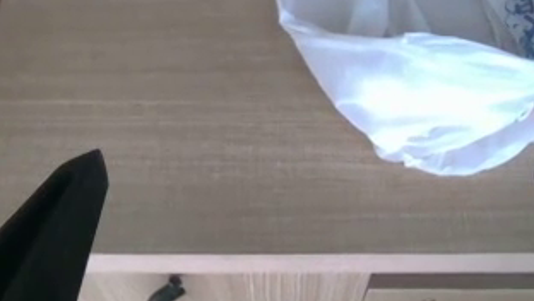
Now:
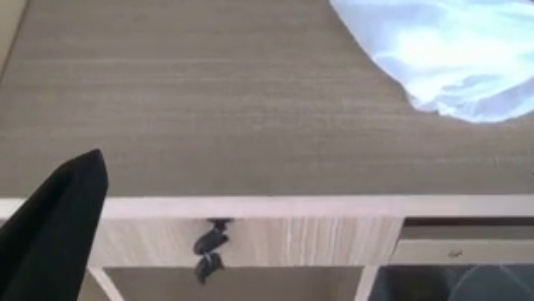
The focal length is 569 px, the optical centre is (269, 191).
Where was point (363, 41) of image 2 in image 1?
[327, 86]
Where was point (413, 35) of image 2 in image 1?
[376, 83]
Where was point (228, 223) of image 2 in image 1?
[184, 277]
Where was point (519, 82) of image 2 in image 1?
[489, 133]
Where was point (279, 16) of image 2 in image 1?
[245, 53]
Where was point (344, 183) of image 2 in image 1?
[304, 240]
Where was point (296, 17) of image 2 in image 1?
[263, 55]
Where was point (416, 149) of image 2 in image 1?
[382, 201]
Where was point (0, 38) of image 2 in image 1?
out of view
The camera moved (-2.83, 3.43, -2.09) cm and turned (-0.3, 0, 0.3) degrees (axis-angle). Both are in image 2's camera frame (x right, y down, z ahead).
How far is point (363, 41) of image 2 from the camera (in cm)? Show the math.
Match in image 1: (327, 86)
Lens distortion: small
With the camera's turn undone = (327, 86) rotated by (0.3, 0, -0.3) degrees = (326, 83)
Disparity in y = 83 − 41 = 42 px
Pixels from centre = 83 − 191 = -108 px
Depth = (focal length × move down − pixels from centre × move ahead) ÷ disparity = (569 × 3.43 − (-108) × (-2.09)) ÷ 42 = (1951.67 − 225.72) ÷ 42 = 1725.95 ÷ 42 = 41.1 cm
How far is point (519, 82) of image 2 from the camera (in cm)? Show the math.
Match in image 1: (489, 133)
Lens distortion: small
With the camera's turn undone = (489, 133) rotated by (0.3, 0, -0.3) degrees = (489, 129)
Disparity in y = 129 − 82 = 47 px
Pixels from centre = 129 − 191 = -62 px
Depth = (focal length × move down − pixels from centre × move ahead) ÷ disparity = (569 × 3.43 − (-62) × (-2.09)) ÷ 47 = (1951.67 − 129.58) ÷ 47 = 1822.09 ÷ 47 = 38.8 cm
